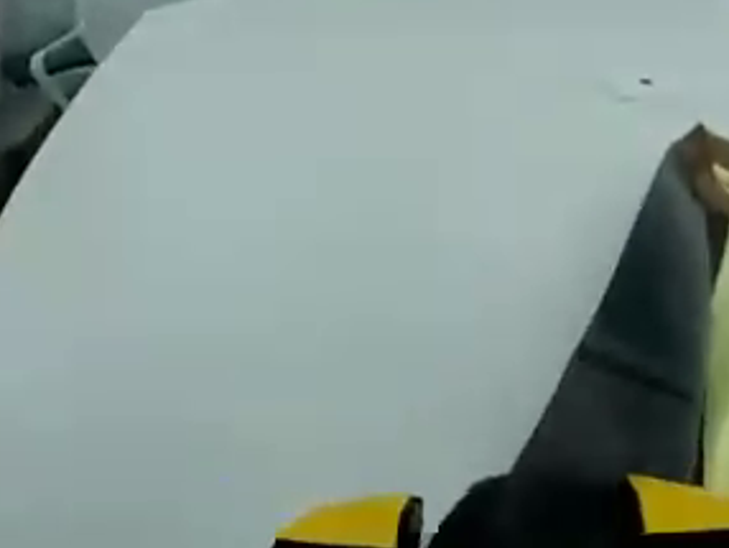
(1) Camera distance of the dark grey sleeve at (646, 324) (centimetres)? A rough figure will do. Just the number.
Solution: 16
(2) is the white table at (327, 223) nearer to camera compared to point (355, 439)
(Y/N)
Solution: N.
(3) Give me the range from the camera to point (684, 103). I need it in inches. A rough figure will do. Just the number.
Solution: 12
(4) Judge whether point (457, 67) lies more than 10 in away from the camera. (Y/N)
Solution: Y.
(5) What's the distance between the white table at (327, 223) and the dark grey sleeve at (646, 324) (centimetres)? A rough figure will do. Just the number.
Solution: 16
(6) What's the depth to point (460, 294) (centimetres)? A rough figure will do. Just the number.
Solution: 21
